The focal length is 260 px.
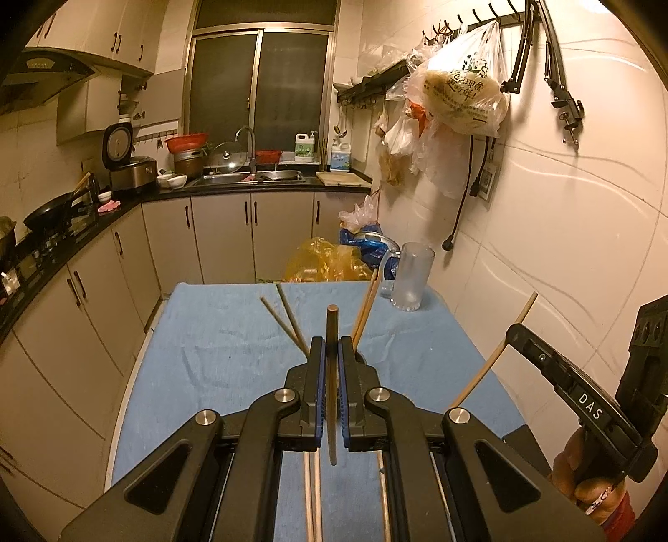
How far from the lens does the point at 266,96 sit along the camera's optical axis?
1.567 m

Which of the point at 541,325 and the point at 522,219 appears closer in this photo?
the point at 541,325

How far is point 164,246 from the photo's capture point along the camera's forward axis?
139.5 cm

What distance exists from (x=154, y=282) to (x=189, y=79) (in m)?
1.566

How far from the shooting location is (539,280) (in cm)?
45.2

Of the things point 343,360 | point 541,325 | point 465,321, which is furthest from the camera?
point 465,321

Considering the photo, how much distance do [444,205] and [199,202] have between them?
1.284 m

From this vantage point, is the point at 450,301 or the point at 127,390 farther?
the point at 127,390

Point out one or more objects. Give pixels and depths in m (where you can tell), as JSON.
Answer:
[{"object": "dark holder cup", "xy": [362, 359]}, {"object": "dark brown chopstick", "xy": [332, 325]}, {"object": "blue cloth", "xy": [217, 355], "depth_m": 0.437}, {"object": "clear glass mug", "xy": [407, 277]}]

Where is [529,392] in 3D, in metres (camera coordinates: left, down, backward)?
(-0.488, 0.284, -0.446)

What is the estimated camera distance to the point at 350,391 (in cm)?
8.3

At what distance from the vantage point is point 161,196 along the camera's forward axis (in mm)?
1232

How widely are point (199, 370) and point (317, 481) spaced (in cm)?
27.9

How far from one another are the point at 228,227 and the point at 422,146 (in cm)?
119.0

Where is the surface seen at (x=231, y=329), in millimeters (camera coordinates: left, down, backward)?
(209, 108, -500)

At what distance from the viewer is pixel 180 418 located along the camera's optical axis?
0.309 metres

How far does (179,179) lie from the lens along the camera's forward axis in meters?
1.268

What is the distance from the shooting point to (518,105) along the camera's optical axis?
1.327 feet
